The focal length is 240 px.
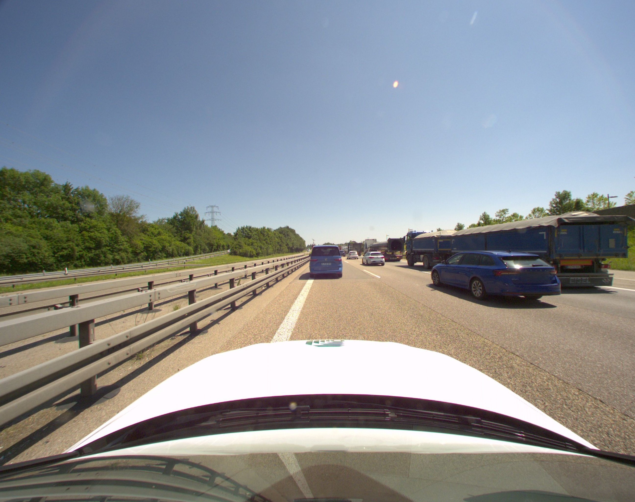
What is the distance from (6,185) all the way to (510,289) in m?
57.6

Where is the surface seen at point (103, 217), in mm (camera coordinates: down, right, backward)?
(-5771, -40038, -43484)

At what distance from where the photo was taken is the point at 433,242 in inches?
679

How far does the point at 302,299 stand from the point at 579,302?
7731 millimetres

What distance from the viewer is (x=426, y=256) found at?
62.1 feet

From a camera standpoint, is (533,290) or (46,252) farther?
(46,252)

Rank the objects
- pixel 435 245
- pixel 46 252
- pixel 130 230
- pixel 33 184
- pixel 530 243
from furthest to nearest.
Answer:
pixel 130 230 → pixel 33 184 → pixel 46 252 → pixel 435 245 → pixel 530 243

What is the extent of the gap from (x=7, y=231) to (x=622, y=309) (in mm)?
49327

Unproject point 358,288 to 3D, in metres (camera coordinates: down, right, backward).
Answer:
(1.54, 1.48, -9.58)

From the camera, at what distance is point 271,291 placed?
364 inches

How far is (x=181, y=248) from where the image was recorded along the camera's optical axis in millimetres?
71286

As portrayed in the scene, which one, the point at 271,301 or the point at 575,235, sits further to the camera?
the point at 575,235

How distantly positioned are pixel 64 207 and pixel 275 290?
47.4 metres

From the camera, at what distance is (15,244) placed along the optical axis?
28.3 m

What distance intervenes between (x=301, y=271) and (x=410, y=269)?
8.58m

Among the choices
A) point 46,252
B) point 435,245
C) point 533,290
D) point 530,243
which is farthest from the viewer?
point 46,252

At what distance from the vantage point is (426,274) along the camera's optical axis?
14.5 m

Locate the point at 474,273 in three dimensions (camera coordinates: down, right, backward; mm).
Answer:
(722, 4665, -7280)

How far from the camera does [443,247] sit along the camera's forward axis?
17.1 meters

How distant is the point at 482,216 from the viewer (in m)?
56.2

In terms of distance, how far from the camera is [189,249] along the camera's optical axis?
251 feet

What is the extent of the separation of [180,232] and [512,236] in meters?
87.5

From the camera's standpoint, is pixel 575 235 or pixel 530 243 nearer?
pixel 575 235
